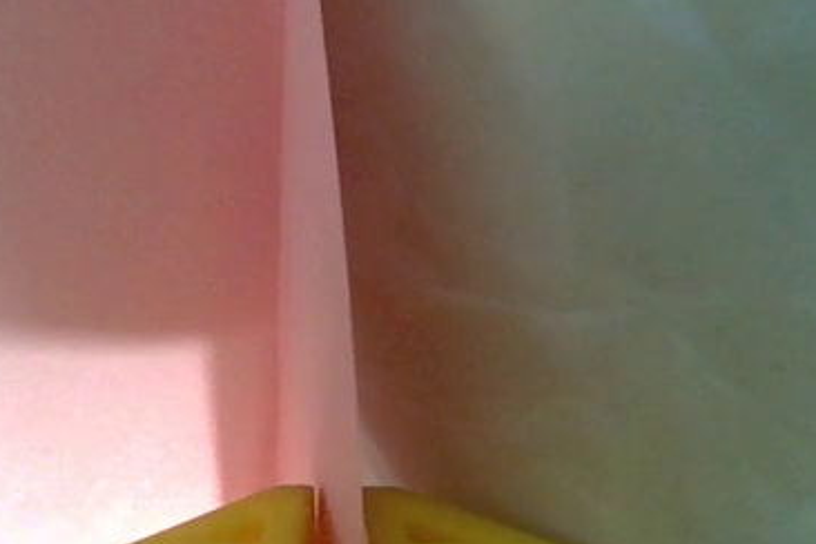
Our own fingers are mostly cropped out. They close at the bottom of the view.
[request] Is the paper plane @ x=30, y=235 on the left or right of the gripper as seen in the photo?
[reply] Left
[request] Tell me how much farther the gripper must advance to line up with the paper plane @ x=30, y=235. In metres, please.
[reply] About 0.027 metres
